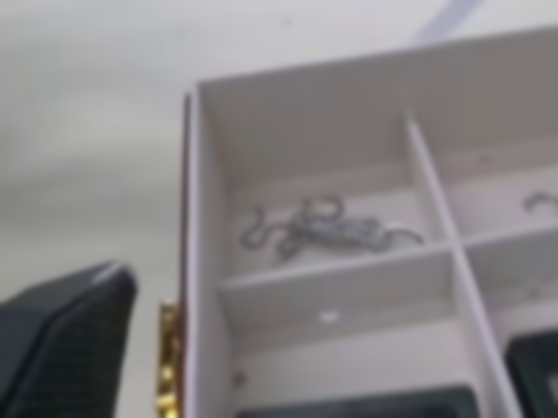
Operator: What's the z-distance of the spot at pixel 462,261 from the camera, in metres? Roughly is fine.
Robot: 0.21
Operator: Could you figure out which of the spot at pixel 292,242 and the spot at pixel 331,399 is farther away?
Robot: spot at pixel 292,242
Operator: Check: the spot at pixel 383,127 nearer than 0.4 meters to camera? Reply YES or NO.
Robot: YES
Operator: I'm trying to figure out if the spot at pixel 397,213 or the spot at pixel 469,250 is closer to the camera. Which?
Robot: spot at pixel 469,250
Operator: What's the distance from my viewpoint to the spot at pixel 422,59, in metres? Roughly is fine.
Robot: 0.25
